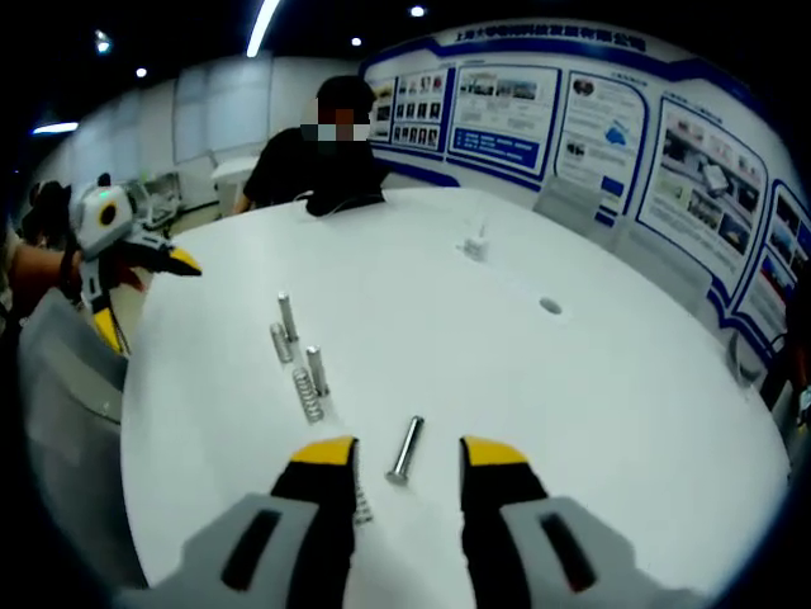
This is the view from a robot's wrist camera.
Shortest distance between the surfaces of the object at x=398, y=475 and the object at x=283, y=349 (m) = 0.135
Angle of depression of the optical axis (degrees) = 36
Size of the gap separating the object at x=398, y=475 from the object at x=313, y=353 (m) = 0.078
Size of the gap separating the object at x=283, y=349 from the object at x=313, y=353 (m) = 0.051
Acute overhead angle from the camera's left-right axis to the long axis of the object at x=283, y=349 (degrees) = 58
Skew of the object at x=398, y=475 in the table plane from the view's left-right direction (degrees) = 72
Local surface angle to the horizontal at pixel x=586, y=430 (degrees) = 0
